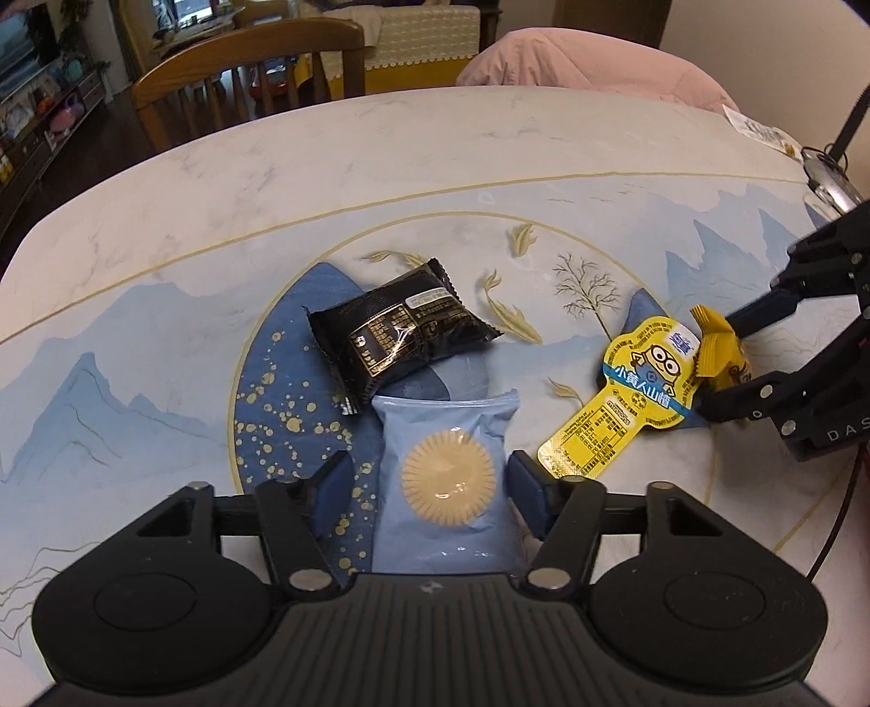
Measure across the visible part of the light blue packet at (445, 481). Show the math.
Actual size ≈ 4.6 cm
Edges: (379, 483), (503, 481)
Apparent size = sqrt((503 - 379)^2 + (483 - 481)^2) = 124 px
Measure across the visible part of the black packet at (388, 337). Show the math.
Actual size ≈ 6.7 cm
Edges: (327, 363), (465, 307)
Apparent size = sqrt((465 - 327)^2 + (363 - 307)^2) = 149 px
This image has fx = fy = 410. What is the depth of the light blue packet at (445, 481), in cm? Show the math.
Distance = focal length * actual size / apparent size = 410 * 4.6 / 124 = 15.2 cm
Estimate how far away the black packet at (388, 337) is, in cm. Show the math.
Distance = focal length * actual size / apparent size = 410 * 6.7 / 149 = 18.4 cm
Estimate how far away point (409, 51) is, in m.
1.346
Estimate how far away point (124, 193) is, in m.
0.274
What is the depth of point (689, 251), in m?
0.248
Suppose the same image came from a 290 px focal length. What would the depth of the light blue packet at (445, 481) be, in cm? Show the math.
Distance = focal length * actual size / apparent size = 290 * 4.6 / 124 = 10.8 cm
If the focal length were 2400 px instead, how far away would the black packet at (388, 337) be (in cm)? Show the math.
Distance = focal length * actual size / apparent size = 2400 * 6.7 / 149 = 107.9 cm
